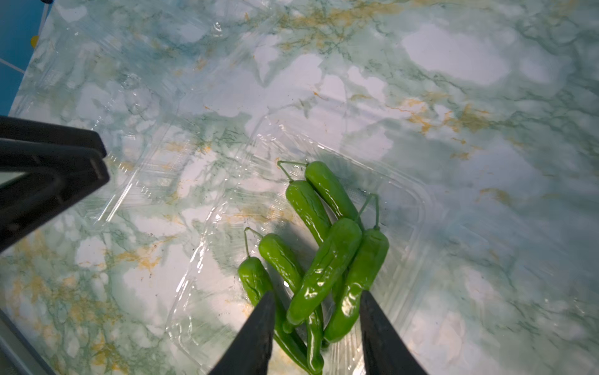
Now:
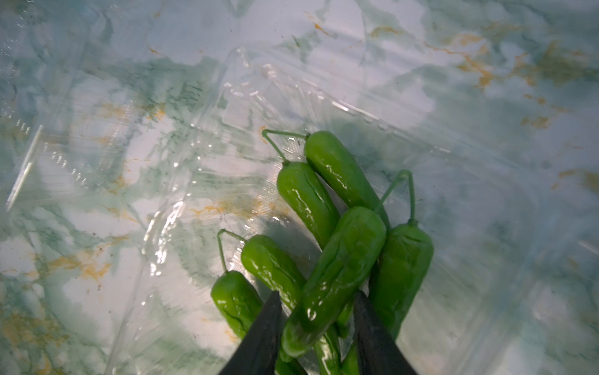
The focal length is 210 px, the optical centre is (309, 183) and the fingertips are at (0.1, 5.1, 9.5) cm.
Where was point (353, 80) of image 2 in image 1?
[338, 127]
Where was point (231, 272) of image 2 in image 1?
[252, 257]
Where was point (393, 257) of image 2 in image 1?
[364, 250]
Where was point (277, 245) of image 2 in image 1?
[284, 241]
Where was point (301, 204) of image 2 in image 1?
[299, 209]
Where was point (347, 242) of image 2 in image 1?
[336, 241]
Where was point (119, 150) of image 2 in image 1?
[176, 173]
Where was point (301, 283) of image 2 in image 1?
[299, 266]
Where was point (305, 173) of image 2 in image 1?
[305, 188]
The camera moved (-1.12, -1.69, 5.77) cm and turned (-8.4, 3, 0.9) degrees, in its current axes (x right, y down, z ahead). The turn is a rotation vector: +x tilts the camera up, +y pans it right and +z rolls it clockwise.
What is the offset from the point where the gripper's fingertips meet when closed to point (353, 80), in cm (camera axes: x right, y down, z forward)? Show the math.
Same point in image 1: (338, 127)
Lens distortion: small
Without the rotation = (338, 127) rotated by (8.4, -3, -0.9) degrees = (327, 92)
Parallax in x = 327 - 353 = -26 px
Pixels from centre = 327 - 309 = 18 px
Depth = (focal length · move right - pixels from centre · move ahead) / parallax = (210 · (-1.12) - 18 · 5.77) / (-26) = (-235.2 - 103.86) / (-26) = -339.06 / (-26) = 13.0 cm
Right of the camera ≈ 2.6 cm
Down from the camera ≈ -6.0 cm
Offset = (right, down, depth) - fingertips = (2.6, -6.0, 13.0) - (0.1, 5.1, 9.5) = (2.5, -11.1, 3.5) cm
Is that point where the fingertips would close? no
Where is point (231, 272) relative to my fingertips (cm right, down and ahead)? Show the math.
Same point in image 1: (252, 257)
Lens distortion: small
Without the rotation = (252, 257) rotated by (8.4, -3, -0.9) degrees = (243, 226)
Parallax in y = 226 - 272 = -46 px
Pixels from centre = 226 - 183 = 43 px
Depth = (focal length · move down - pixels from centre · move ahead) / parallax = (210 · (-1.69) - 43 · 5.77) / (-46) = (-354.9 - 248.11) / (-46) = -603.01 / (-46) = 13.1 cm
Right of the camera ≈ -4.9 cm
Down from the camera ≈ 5.2 cm
Offset = (right, down, depth) - fingertips = (-4.9, 5.2, 13.1) - (0.1, 5.1, 9.5) = (-5.0, 0.1, 3.6) cm
Is that point where the fingertips would close? no
